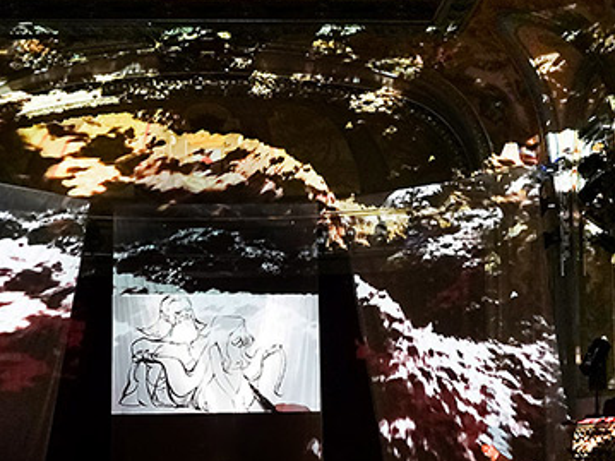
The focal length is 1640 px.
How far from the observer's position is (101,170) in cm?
1739

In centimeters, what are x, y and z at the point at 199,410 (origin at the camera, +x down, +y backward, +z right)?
(179, -1637, -108)

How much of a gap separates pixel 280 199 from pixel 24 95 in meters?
2.97

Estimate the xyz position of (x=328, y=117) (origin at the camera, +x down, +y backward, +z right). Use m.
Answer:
(-1.20, -17.36, 0.22)

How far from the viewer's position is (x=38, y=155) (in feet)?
56.5

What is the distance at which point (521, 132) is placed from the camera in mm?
15729

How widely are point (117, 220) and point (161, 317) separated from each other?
109cm

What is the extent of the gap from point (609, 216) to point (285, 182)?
5.02 metres

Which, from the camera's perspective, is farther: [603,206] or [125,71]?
[125,71]

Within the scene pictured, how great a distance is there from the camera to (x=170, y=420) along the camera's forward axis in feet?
53.5

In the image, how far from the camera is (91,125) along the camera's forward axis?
17.2 metres

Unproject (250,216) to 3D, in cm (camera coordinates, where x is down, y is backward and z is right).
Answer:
(-14, -1661, -57)

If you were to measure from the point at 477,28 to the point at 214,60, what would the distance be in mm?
2704

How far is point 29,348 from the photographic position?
1487 cm

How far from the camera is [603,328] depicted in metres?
13.8

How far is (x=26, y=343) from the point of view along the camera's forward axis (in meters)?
14.9

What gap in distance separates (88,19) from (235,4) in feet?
4.12

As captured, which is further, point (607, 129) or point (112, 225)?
point (112, 225)

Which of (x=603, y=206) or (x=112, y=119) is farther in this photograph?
(x=112, y=119)

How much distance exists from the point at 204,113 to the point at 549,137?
4072 mm

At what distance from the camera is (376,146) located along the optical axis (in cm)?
1737
